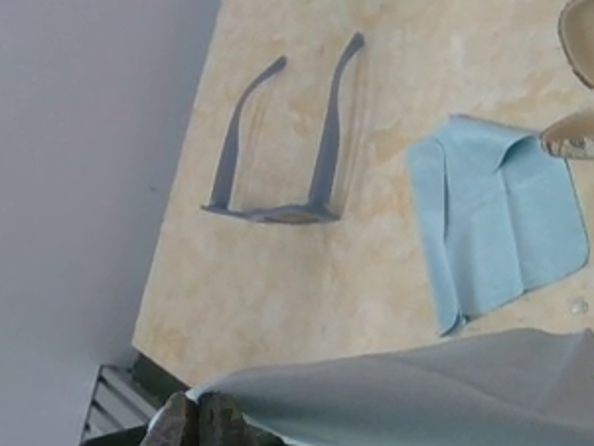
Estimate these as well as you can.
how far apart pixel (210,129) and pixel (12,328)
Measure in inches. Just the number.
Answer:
11.9
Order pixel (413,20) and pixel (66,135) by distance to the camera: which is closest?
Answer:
pixel (413,20)
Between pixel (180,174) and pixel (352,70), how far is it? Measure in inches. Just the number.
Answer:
10.6
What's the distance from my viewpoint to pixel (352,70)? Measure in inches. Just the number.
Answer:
24.6
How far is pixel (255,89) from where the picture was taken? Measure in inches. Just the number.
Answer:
29.0
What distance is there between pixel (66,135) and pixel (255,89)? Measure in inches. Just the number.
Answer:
8.7
